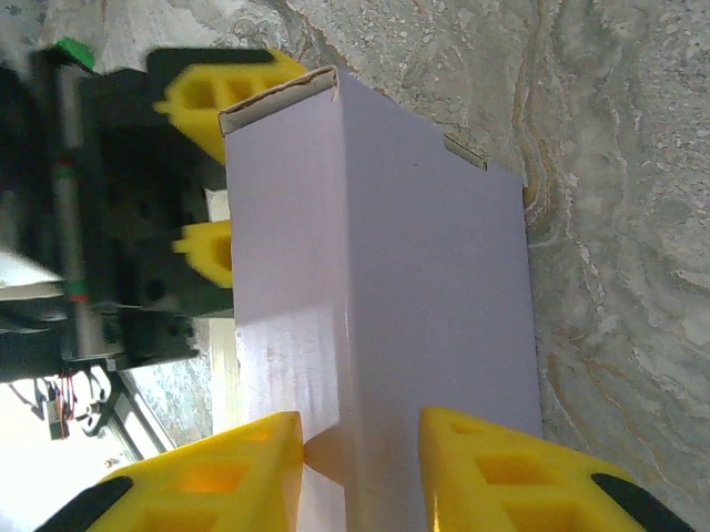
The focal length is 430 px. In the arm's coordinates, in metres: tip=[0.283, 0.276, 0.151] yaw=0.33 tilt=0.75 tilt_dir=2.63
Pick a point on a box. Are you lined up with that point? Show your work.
Box: pixel (383, 305)
Going straight down, the gripper lands at: (361, 430)
Error right in the image ≈ 0.002 m
Error up in the image ≈ 0.027 m
Image right, in the arm's axes = (cos(yaw), sin(yaw)) = (cos(0.33), sin(0.33)) = (0.946, 0.324)
Image up, in the arm's axes = (-sin(yaw), cos(yaw)) = (-0.324, 0.946)
Move = error right * image right + error up * image up = 0.002 * (0.946, 0.324) + 0.027 * (-0.324, 0.946) = (-0.007, 0.026) m
Goal = tip + move = (0.283, 0.276) + (-0.007, 0.026) = (0.276, 0.302) m
Length of the move = sqrt((-0.007)^2 + 0.026^2) = 0.027 m
Lined up (within 0.02 m)? 0.027 >= 0.02, so no
